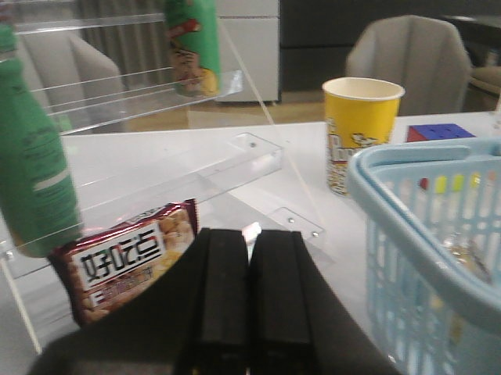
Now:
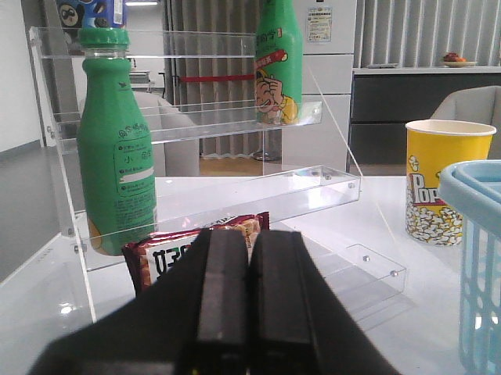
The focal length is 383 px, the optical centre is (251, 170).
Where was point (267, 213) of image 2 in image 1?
[193, 200]
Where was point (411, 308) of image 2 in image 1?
[326, 264]
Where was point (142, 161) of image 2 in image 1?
[53, 165]
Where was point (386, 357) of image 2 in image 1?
hidden
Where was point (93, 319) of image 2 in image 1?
[25, 328]
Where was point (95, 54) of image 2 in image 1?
out of view
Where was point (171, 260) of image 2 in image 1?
[101, 262]
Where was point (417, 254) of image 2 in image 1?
[335, 208]
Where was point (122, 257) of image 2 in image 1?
[49, 261]
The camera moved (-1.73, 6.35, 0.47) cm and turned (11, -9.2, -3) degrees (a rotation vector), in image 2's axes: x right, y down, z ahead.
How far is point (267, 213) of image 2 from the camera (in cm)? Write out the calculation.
Same point in image 1: (193, 200)
Lens distortion: small
With the camera's turn undone = (193, 200) rotated by (-11, 9.2, 3) degrees = (251, 274)
Disparity in y = 274 - 213 = 61 px
Pixels from centre = 274 - 170 = 104 px
Depth = (focal length * move down - pixels from centre * move ahead) / disparity = (383 * 6.35 - 104 * 0.47) / 61 = (2432.05 - 48.88) / 61 = 2383.17 / 61 = 39.1 cm
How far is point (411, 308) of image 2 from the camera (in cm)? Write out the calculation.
Same point in image 1: (326, 264)
Lens distortion: small
With the camera's turn undone = (326, 264) rotated by (-11, 9.2, 3) degrees = (393, 360)
Disparity in y = 360 - 308 = 52 px
Pixels from centre = 360 - 170 = 190 px
Depth = (focal length * move down - pixels from centre * move ahead) / disparity = (383 * 6.35 - 190 * 0.47) / 52 = (2432.05 - 89.3) / 52 = 2342.75 / 52 = 45.1 cm
